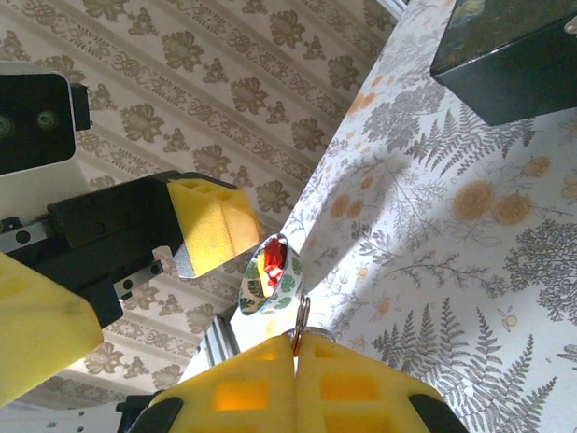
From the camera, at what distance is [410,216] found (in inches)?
15.28

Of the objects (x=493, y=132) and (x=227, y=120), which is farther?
(x=227, y=120)

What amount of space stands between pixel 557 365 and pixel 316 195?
1.378ft

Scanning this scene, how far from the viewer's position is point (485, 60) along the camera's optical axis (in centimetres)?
27.6

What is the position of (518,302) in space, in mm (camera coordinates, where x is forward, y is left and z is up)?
(253, -162, -61)

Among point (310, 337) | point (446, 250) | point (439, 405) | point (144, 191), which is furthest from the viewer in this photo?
point (446, 250)

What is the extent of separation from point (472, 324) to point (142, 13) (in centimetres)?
64.5

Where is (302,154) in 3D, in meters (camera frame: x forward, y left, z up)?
(0.731, -0.029, 0.124)

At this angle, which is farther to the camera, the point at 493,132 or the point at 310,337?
the point at 493,132

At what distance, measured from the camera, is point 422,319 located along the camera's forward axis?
1.034 ft

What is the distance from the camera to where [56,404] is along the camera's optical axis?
66.9 centimetres

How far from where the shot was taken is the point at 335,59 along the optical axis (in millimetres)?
713

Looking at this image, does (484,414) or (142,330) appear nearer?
(484,414)

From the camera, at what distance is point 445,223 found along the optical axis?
0.342 m

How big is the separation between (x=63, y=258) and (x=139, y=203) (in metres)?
0.049

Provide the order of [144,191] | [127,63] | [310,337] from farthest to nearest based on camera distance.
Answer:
1. [127,63]
2. [144,191]
3. [310,337]

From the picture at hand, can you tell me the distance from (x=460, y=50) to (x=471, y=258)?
0.565ft

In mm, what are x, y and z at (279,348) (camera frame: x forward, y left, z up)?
(82, 2, -30)

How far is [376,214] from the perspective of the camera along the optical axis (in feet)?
1.444

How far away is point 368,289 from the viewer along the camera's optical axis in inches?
15.42

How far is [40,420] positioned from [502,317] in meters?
0.442

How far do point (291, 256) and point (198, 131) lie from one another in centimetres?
32.2

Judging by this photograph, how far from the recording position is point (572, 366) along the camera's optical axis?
211 mm
